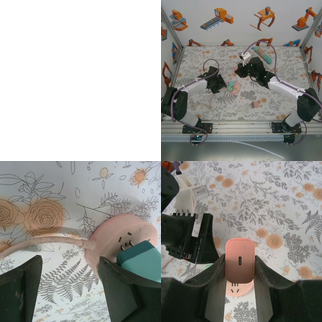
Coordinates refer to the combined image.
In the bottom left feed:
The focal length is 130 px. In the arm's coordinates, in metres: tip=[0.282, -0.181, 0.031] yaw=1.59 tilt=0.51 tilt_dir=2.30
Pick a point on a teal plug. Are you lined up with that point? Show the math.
Teal plug: pixel (147, 263)
Spot straight below the gripper: (63, 247)
Error right in the picture ≈ 0.068 m
Error up in the picture ≈ 0.004 m
Picture right, in the arm's axes = (cos(yaw), sin(yaw)) = (cos(1.59), sin(1.59)) = (-0.019, 1.000)
Picture up, in the arm's axes = (-sin(yaw), cos(yaw)) = (-1.000, -0.019)
Move = error right × picture right + error up × picture up = 0.068 × (-0.019, 1.000) + 0.004 × (-1.000, -0.019) = (-0.005, 0.068) m
Target = tip + move = (0.282, -0.181) + (-0.005, 0.068) = (0.277, -0.113) m
Distance to move = √((-0.005)² + 0.068²) = 0.068 m
Lined up (within 0.02 m)? 0.068 ≥ 0.02, so no
